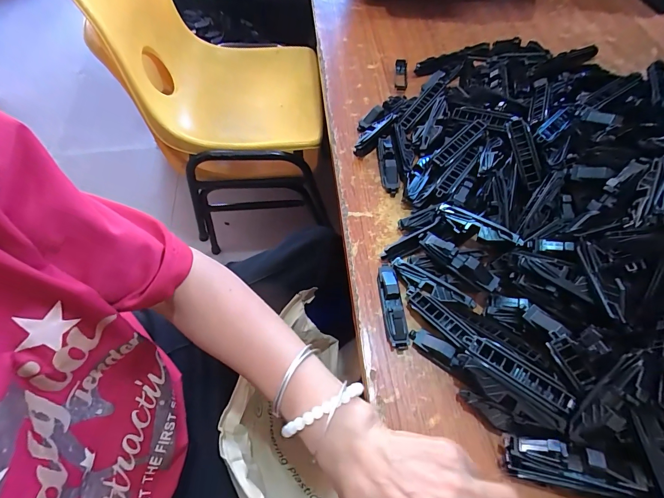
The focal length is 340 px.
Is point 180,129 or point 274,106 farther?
point 274,106

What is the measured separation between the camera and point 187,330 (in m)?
0.279

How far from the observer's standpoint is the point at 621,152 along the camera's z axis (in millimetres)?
308

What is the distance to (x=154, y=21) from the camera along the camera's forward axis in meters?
0.676

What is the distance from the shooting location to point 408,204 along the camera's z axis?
0.365 meters

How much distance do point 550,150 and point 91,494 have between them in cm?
50.8

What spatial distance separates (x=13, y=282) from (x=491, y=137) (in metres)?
0.423

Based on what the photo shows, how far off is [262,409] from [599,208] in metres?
0.485

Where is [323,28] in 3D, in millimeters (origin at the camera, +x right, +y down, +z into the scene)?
(-13, -347, 533)

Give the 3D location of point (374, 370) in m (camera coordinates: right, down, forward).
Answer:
(0.037, 0.104, 0.292)

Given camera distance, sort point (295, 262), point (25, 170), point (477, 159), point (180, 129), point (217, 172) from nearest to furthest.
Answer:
point (25, 170), point (477, 159), point (295, 262), point (180, 129), point (217, 172)

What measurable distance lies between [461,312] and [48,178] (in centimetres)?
31.2

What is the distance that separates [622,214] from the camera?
11.47 inches

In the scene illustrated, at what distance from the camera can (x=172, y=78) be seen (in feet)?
2.440

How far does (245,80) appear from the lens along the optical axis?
30.91 inches

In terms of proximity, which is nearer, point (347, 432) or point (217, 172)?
point (347, 432)

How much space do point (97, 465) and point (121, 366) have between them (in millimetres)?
75

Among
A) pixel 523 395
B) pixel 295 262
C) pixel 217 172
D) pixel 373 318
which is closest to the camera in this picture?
pixel 523 395

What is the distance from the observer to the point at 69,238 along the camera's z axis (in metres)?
0.204

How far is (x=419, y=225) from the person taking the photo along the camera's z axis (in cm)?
34.7

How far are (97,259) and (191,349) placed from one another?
0.714 ft

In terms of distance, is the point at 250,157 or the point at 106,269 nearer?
the point at 106,269

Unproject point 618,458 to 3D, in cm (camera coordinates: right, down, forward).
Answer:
(19.5, 14.3, 23.1)
